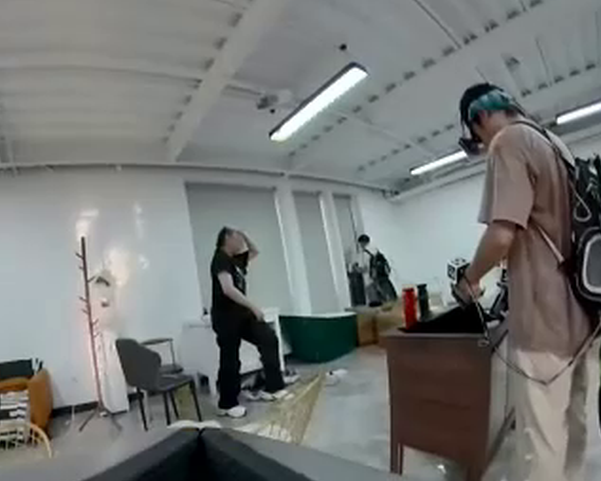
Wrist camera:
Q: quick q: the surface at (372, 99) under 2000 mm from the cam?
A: No
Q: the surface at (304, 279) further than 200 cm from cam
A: Yes
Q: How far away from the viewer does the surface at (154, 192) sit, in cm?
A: 313.9
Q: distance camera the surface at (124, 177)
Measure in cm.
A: 293.0
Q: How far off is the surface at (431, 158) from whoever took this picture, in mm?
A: 4912
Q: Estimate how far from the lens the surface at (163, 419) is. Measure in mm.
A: 2011
